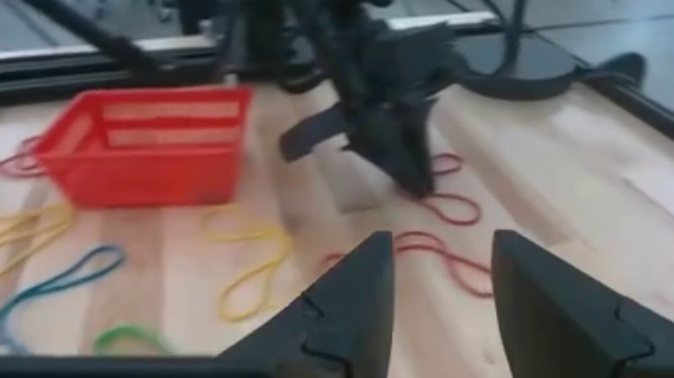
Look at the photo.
Operator: Looking at the gripper camera image, is the red basket at [140, 170] wider than 10 centimetres?
Robot: Yes
Operator: Which way, right or left, should the red basket at [140, 170] be shifted to be centred horizontally in the image?
Robot: Right
